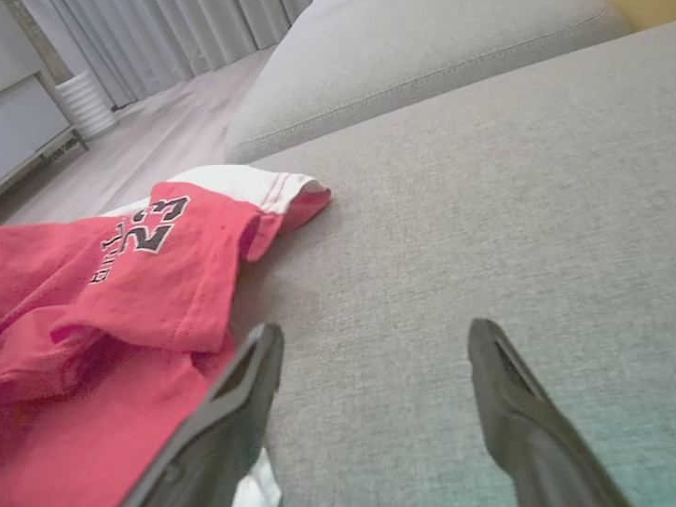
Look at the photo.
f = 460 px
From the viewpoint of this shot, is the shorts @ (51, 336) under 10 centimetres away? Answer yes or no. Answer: no
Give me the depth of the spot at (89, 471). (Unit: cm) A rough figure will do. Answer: Its depth is about 17 centimetres.
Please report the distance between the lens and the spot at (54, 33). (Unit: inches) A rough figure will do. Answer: I'd estimate 138 inches.
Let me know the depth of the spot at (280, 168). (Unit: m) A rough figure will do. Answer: Somewhere near 0.36 metres.
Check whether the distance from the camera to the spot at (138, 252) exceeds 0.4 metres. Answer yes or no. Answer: no
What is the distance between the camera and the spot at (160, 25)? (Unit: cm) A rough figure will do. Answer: Approximately 364 centimetres.
